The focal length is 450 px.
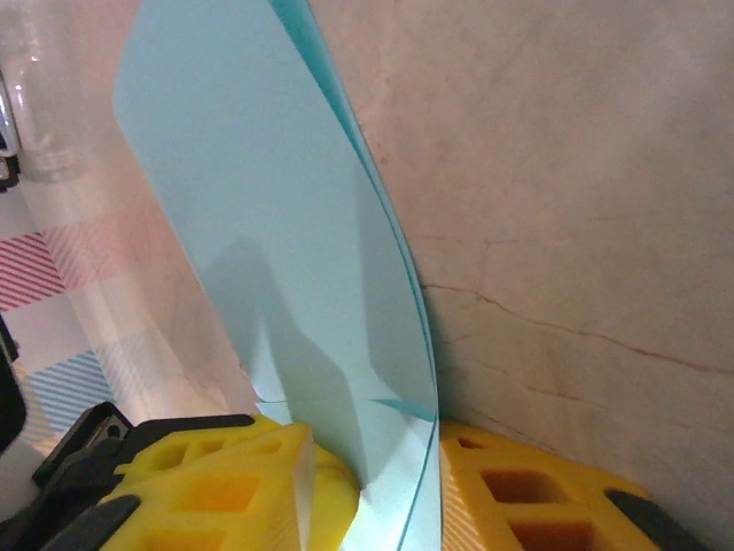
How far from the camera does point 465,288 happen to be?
75mm

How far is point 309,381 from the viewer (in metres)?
0.125

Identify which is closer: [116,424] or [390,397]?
[390,397]

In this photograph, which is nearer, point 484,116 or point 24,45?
point 484,116

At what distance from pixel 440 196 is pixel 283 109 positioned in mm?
40

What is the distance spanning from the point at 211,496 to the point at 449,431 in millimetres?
43

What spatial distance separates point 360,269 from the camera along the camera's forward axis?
0.091 m

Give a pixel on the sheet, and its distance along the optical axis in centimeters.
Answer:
(264, 208), 10.9 centimeters

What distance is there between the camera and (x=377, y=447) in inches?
4.28

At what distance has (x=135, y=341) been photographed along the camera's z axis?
31.7 cm

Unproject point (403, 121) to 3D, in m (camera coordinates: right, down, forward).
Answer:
(0.007, -0.025, 0.072)

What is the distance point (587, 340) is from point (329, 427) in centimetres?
8.1

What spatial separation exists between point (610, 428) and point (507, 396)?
1.7 cm

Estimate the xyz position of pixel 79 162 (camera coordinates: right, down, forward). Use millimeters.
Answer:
(-161, -66, 255)

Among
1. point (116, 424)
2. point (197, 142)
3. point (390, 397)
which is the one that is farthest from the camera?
point (116, 424)

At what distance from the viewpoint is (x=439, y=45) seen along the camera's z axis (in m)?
0.063

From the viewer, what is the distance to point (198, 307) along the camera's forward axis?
0.600 feet

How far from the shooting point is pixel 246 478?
0.071 metres
